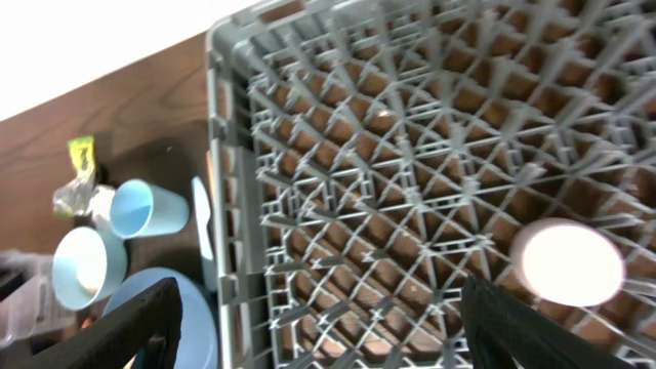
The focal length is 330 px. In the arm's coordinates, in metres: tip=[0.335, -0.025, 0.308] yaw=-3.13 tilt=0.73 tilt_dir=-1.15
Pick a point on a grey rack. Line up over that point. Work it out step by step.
Grey rack: at (428, 122)
Where the gripper would land: (416, 271)
Error right in the image: about 0.024 m
Error up in the image: about 0.174 m
Image right, in the arm's axes = (cos(yaw), sin(yaw)) = (cos(-3.13), sin(-3.13)) = (-1.000, -0.012)
Image up, in the arm's axes = (-sin(yaw), cos(yaw)) = (0.012, -1.000)
Move = error right * image right + error up * image up = 0.024 * (-1.000, -0.012) + 0.174 * (0.012, -1.000) = (-0.022, -0.174) m
Target = tip + move = (0.335, -0.025) + (-0.022, -0.174) = (0.313, -0.199) m
Length of the move = sqrt((-0.022)^2 + (-0.174)^2) = 0.175 m
Lined up already (within 0.02 m)? 0.175 >= 0.02, so no
